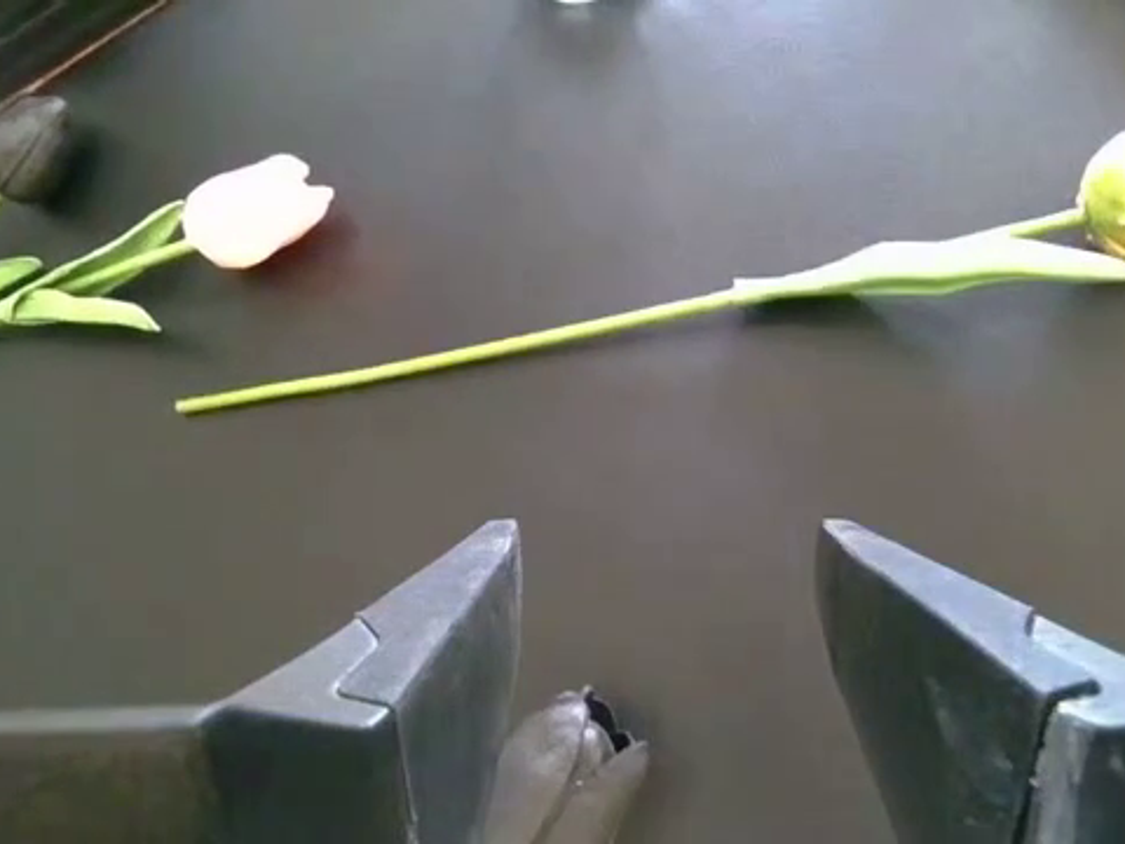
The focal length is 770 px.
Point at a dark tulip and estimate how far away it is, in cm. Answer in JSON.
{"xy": [17, 148], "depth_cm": 29.5}
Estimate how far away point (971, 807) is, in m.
0.07
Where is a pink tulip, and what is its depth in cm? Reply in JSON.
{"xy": [256, 207], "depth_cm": 25.7}
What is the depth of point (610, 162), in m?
0.26
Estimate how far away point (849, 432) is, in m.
0.21
